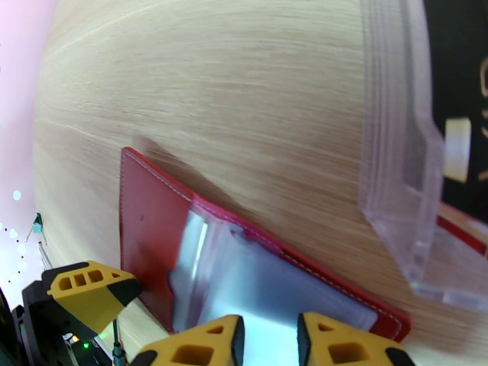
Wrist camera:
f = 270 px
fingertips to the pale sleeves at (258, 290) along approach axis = 1.7 cm
